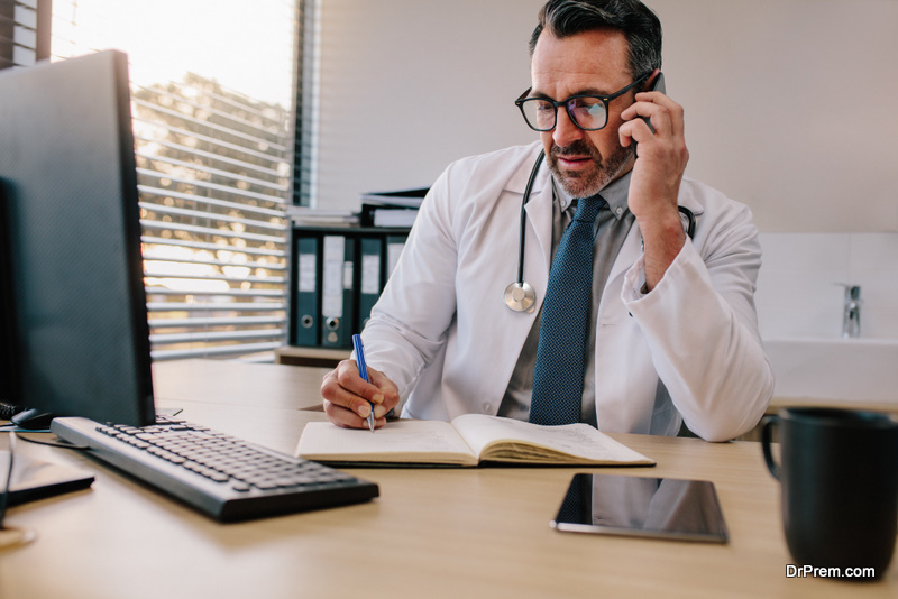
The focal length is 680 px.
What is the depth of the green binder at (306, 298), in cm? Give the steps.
Opposite edges: (305, 236), (305, 346)
Physical span ≈ 38.8 cm
Span in the image = 346 − 236 = 110 px
Distance from the camera = focal length × physical span / span in the image = 680 × 38.8 / 110 = 239.9 cm
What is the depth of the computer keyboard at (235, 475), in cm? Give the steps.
Opposite edges: (56, 417), (334, 506)
Physical span ≈ 28.0 cm
Span in the image = √((334 − 56)² + (506 − 417)²) = 292 px
Distance from the camera = focal length × physical span / span in the image = 680 × 28.0 / 292 = 65.2 cm
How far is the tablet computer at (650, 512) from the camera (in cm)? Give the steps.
Opposite edges: (550, 522), (728, 534)
Physical span ≈ 16.8 cm
Span in the image = √((728 − 550)² + (534 − 522)²) = 178 px
Distance from the camera = focal length × physical span / span in the image = 680 × 16.8 / 178 = 64.2 cm
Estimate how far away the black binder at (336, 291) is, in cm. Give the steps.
Opposite edges: (338, 235), (337, 348)
Physical span ≈ 39.3 cm
Span in the image = √((338 − 337)² + (348 − 235)²) = 113 px
Distance from the camera = focal length × physical span / span in the image = 680 × 39.3 / 113 = 236.5 cm
